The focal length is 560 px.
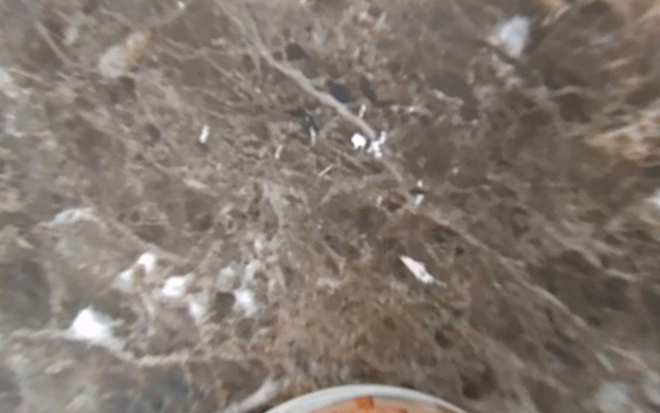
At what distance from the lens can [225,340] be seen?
0.117 m

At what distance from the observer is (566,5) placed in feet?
0.389

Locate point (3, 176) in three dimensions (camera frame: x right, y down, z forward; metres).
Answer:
(-0.070, -0.005, 0.127)

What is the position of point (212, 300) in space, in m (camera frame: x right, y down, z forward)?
(-0.024, 0.019, 0.119)

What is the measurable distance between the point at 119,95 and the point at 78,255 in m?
0.033

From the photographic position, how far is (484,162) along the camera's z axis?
11.6 centimetres

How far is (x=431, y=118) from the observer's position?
119mm

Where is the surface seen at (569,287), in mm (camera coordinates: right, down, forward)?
(49, 16, 111)

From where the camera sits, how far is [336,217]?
0.118m

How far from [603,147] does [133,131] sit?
0.099 metres

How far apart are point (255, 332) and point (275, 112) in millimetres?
43

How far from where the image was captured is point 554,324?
0.111 metres

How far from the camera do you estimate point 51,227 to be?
12.4cm

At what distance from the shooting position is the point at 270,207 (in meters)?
0.120

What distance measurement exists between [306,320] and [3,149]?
75mm

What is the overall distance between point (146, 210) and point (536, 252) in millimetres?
82

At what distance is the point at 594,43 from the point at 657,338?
0.191 feet

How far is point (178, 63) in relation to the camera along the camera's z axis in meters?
0.126
